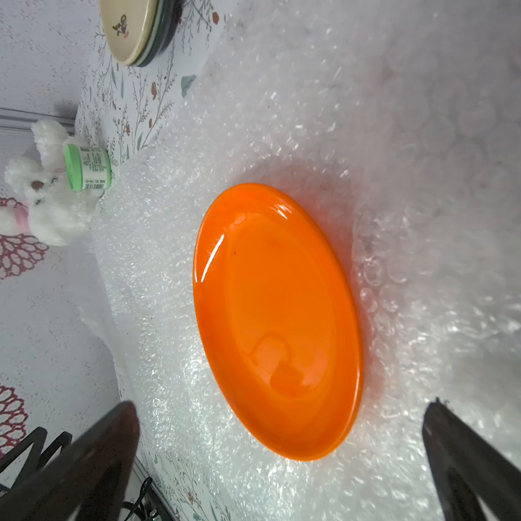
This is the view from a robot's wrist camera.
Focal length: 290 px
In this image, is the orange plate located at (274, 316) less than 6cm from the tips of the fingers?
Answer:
no
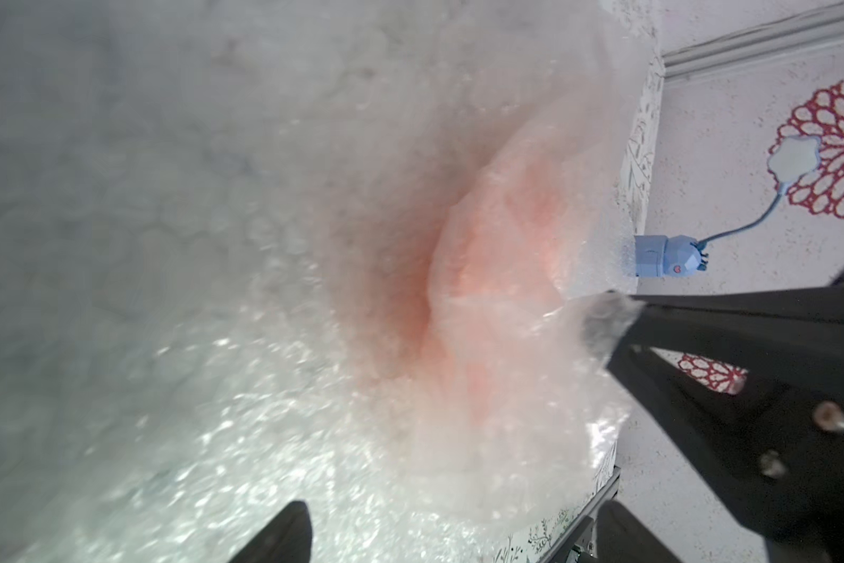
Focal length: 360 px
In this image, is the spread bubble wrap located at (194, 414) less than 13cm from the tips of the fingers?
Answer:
yes
